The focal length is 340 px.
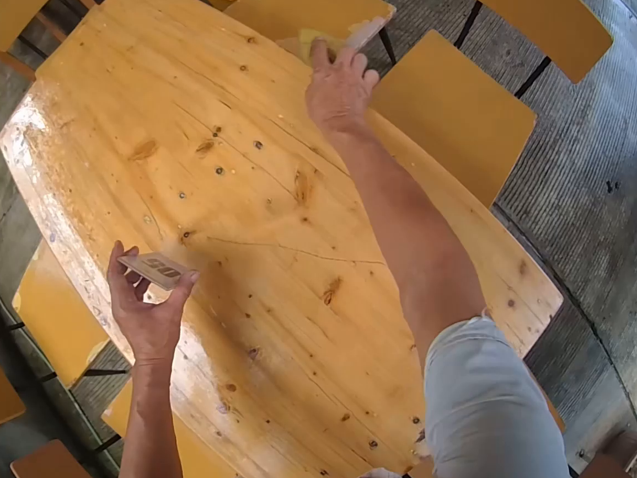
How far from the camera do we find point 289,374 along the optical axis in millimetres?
488

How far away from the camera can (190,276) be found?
400mm

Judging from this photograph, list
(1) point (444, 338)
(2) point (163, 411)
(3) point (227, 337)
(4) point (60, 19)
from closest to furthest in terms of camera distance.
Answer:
(1) point (444, 338), (2) point (163, 411), (3) point (227, 337), (4) point (60, 19)

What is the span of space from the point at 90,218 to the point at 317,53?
1.644 feet

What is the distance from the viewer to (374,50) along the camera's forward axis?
4.121 ft

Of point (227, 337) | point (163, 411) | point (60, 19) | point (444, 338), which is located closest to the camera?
point (444, 338)

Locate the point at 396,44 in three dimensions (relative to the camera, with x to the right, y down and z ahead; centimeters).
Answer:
(37.3, -81.6, 127.2)

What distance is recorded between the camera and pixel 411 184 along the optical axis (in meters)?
0.369

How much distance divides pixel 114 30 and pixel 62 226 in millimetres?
465

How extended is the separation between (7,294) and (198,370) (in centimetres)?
179.5

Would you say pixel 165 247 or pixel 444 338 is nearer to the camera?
pixel 444 338

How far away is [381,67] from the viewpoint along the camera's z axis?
1.293 metres

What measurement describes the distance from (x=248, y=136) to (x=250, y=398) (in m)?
0.418

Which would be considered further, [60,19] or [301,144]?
[60,19]

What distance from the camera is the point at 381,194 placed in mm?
373

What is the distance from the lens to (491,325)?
0.834ft

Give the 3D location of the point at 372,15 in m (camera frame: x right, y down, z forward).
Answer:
(0.210, -0.706, 0.917)

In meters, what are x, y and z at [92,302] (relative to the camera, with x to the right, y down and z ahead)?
(-0.400, 0.126, 0.507)

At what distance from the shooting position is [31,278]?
2.716 ft

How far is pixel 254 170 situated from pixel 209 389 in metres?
0.360

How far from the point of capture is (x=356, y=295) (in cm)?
49.5

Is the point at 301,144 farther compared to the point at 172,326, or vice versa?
the point at 301,144

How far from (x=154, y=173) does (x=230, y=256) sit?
20.0 cm
